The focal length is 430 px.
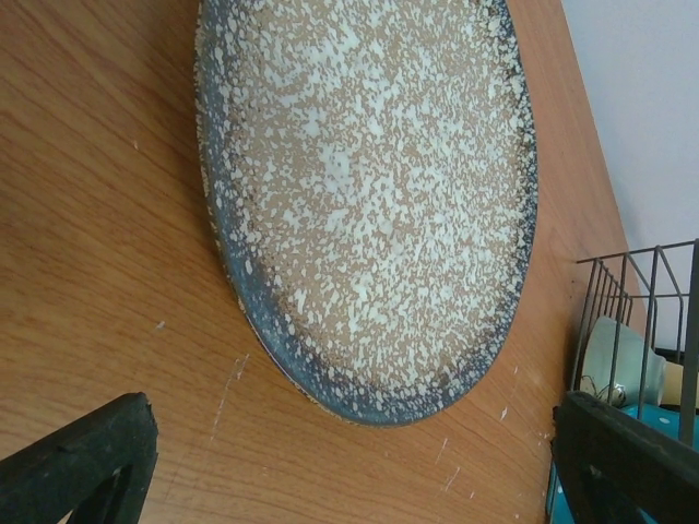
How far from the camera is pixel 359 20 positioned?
7.83 inches

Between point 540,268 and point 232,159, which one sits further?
point 540,268

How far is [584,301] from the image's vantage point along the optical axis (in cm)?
48.9

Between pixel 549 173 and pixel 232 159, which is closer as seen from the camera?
pixel 232 159

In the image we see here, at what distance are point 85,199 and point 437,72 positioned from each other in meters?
0.20

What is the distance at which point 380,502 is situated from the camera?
23.7 cm

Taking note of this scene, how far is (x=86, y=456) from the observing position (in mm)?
71

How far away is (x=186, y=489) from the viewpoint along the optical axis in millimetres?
154

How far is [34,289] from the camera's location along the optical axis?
119 millimetres

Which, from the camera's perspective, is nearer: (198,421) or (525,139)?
(198,421)

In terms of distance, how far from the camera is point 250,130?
0.16 meters

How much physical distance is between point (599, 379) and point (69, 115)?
1.611 feet

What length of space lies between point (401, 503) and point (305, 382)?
0.14 meters

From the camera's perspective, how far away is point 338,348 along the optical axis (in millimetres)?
193

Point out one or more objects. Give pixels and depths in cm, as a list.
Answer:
- table (350, 471): 21.8 cm

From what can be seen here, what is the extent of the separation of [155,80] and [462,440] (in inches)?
11.35

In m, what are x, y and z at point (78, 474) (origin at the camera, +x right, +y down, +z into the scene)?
(-0.044, 0.035, 0.069)

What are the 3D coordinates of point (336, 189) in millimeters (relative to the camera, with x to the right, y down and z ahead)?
(-4, -33, 191)
